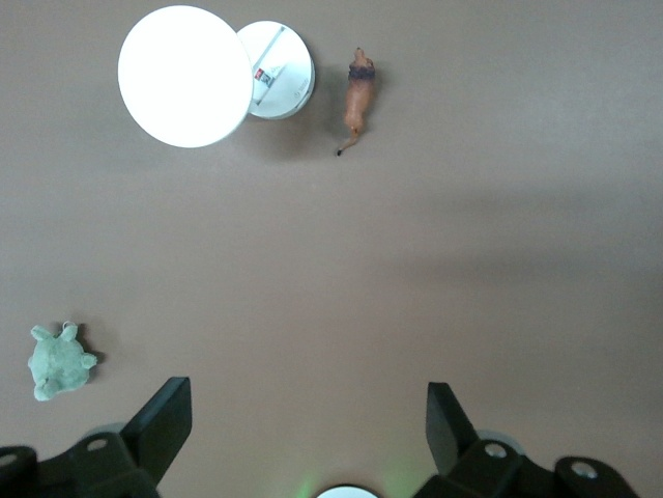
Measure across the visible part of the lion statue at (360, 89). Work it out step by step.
Real size ≈ 11.6 cm
Edges: (353, 144), (365, 55)
Apparent size = sqrt((365 - 353)^2 + (144 - 55)^2) = 90 px
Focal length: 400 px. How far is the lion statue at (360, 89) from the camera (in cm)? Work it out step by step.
Depth = focal length * real size / apparent size = 400 * 11.6 / 90 = 51.6 cm
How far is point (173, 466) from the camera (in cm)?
71.8
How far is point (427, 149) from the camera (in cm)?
56.3
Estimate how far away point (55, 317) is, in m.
0.662
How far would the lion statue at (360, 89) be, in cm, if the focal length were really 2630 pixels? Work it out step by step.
Depth = focal length * real size / apparent size = 2630 * 11.6 / 90 = 339.0 cm
